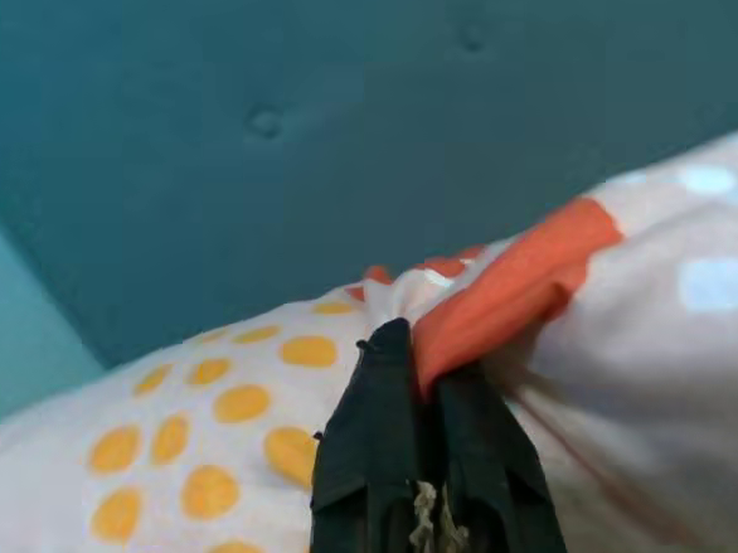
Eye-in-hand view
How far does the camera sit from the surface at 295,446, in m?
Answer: Roughly 0.100 m.
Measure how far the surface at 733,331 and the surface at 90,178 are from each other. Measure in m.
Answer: Roughly 0.447 m.
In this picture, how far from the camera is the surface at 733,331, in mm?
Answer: Roughly 66 mm.
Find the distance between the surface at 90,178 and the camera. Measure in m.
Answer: Roughly 0.408 m.
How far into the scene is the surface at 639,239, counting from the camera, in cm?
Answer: Roughly 7.6 cm.
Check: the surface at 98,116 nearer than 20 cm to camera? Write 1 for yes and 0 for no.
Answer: 0
